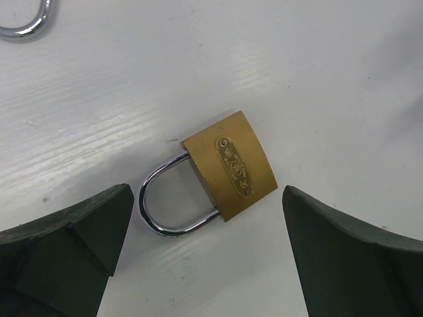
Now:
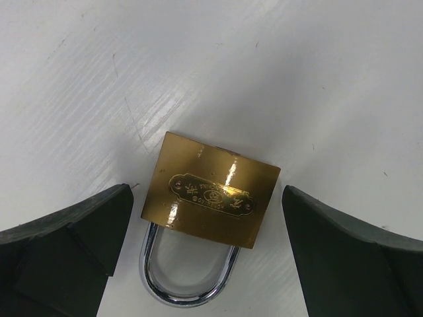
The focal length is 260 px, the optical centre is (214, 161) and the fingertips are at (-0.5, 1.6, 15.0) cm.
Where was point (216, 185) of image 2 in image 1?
[243, 163]
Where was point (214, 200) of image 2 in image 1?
[234, 170]
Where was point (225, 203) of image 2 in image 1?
[238, 178]
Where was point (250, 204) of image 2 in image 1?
[249, 192]
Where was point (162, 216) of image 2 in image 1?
[198, 152]
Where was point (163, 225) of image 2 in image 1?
[193, 158]
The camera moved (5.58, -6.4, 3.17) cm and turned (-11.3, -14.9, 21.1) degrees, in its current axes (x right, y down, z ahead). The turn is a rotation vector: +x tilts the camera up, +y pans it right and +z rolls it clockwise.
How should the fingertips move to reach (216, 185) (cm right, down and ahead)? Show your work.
Match in image 1: (243, 163)
Lens distortion: small
With the camera's turn undone = (243, 163) rotated by (11.3, 14.9, -21.1) degrees = (304, 86)
Shift in y = 86 - 185 = -99 px
Pixels from centre = 86 - 161 = -75 px
Depth = (focal length × move down - pixels from centre × move ahead) / shift = (260 × (-6.4) - (-75) × 3.17) / (-99) = (-1664 - (-237.75)) / (-99) = -1426.25 / (-99) = 14.4 cm
Right of the camera = (x - centre x) × depth / focal length = (216 - 214) × 14.4 / 260 = 0.1 cm
Down from the camera = (y - centre y) × depth / focal length = (185 - 161) × 14.4 / 260 = 1.3 cm
From the fingertips = (right, down, depth) - fingertips = (0.1, 1.3, 14.4) - (-0.5, 1.6, 15.0) = (0.6, -0.3, -0.6) cm
Between the fingers? yes
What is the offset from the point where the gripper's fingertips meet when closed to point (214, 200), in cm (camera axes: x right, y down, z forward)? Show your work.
Match in image 1: (234, 170)
Lens distortion: small
With the camera's turn undone = (234, 170) rotated by (11.3, 14.9, -21.1) degrees = (297, 97)
Shift in y = 97 - 200 = -103 px
Pixels from centre = 97 - 161 = -64 px
Depth = (focal length × move down - pixels from centre × move ahead) / shift = (260 × (-6.4) - (-64) × 3.17) / (-103) = (-1664 - (-202.88)) / (-103) = -1461.12 / (-103) = 14.2 cm
Right of the camera = (x - centre x) × depth / focal length = (214 - 214) × 14.2 / 260 = 0.0 cm
Down from the camera = (y - centre y) × depth / focal length = (200 - 161) × 14.2 / 260 = 2.1 cm
From the fingertips = (right, down, depth) - fingertips = (0.0, 2.1, 14.2) - (-0.5, 1.6, 15.0) = (0.5, 0.5, -0.8) cm
Between the fingers? yes
